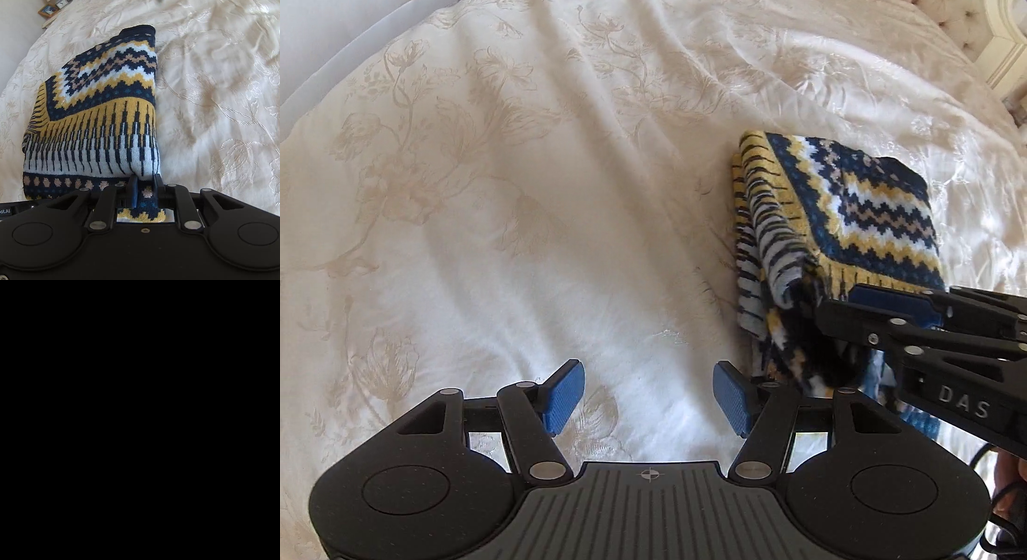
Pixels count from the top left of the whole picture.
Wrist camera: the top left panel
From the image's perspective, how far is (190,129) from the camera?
163 millimetres

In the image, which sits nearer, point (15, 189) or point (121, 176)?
point (121, 176)

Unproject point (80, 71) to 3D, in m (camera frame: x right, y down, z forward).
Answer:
(-0.098, -0.111, 0.234)

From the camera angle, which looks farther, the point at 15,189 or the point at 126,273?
the point at 15,189

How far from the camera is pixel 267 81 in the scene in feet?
0.449

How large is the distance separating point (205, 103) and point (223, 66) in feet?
0.200

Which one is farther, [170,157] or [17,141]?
[17,141]

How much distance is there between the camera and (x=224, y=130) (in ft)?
0.479

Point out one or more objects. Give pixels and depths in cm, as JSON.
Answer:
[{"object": "folded sweater", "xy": [105, 112], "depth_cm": 17.2}]

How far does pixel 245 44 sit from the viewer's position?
0.162 meters

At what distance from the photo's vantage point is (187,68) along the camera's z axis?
0.615 ft

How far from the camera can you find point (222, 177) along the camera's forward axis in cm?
13.2

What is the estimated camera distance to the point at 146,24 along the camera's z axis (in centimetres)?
24.5

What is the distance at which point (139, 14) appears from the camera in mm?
274

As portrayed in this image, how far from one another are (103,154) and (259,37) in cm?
27.8

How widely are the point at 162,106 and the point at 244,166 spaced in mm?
112

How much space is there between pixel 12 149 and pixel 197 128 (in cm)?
38.6

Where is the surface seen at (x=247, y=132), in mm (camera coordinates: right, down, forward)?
(106, -7, 134)
